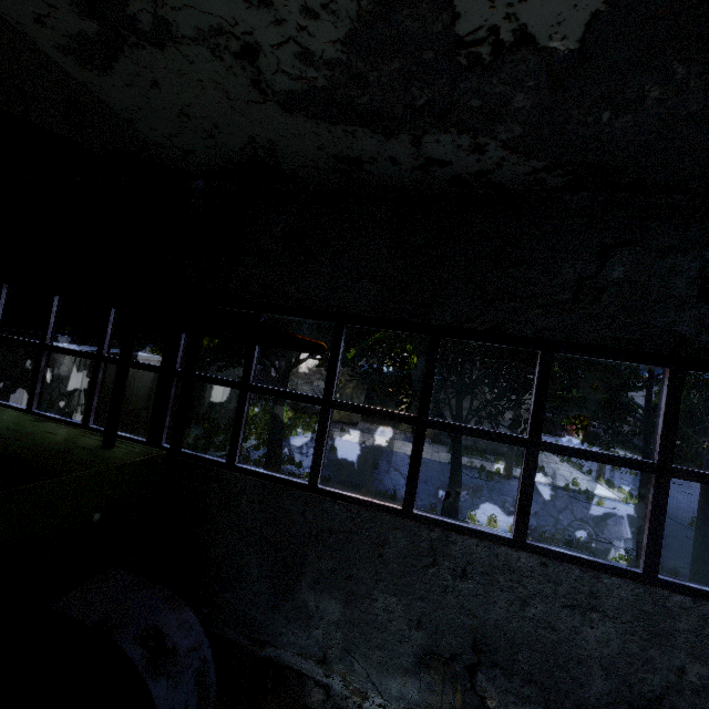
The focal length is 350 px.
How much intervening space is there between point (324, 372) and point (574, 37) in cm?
2690

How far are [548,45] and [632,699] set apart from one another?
20.3 ft

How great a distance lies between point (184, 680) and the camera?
298 centimetres

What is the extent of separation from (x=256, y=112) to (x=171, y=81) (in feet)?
2.75

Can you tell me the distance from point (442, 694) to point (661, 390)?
435 cm

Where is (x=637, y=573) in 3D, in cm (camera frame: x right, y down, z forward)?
(307, 237, 384)

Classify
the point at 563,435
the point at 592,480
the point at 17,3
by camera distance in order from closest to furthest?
the point at 17,3
the point at 592,480
the point at 563,435

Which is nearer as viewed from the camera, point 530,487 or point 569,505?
point 530,487

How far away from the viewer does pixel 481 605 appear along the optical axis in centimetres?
416

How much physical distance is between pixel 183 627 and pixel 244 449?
13.3 metres

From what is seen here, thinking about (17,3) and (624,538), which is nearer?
(17,3)

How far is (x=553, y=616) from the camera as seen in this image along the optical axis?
397 centimetres

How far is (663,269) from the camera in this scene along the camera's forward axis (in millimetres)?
3977

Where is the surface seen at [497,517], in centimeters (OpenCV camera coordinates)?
(520, 593, 1286)

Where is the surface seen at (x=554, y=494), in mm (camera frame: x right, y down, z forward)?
(9836, 6893, 17438)

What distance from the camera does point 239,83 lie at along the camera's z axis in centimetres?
344

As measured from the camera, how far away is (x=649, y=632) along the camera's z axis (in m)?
3.74

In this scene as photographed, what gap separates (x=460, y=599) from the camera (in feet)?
13.8

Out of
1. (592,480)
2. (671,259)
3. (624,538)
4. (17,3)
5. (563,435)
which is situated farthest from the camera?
(563,435)

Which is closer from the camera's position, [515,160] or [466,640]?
[515,160]

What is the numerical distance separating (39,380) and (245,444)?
37.6 ft

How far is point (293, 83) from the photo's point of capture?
333 cm

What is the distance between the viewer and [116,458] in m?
3.81
